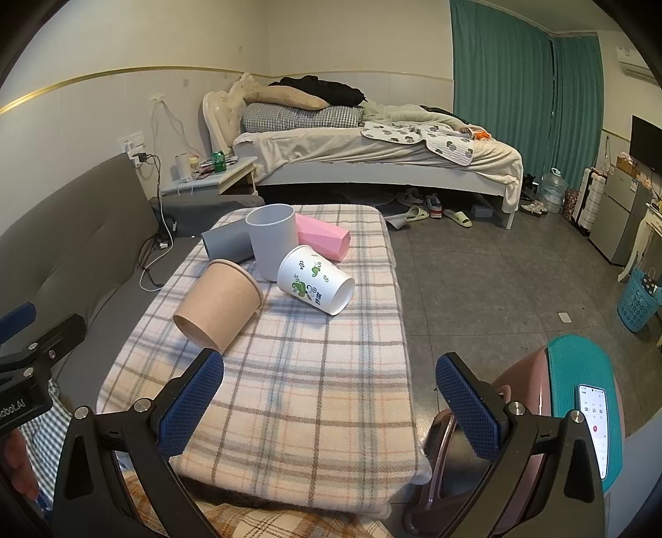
Along whichever side is longest, how long is the white printed cup near (306,275)?
10.2cm.
What's the depth of the brown paper cup near (226,296) in this frame?
26.5cm.
What's the minimum gripper opening that fits around the white printed cup near (306,275)?
5.8cm.
how far is the pink cup near (327,240) from the light grey cup near (272,224) in real life
10.4cm.
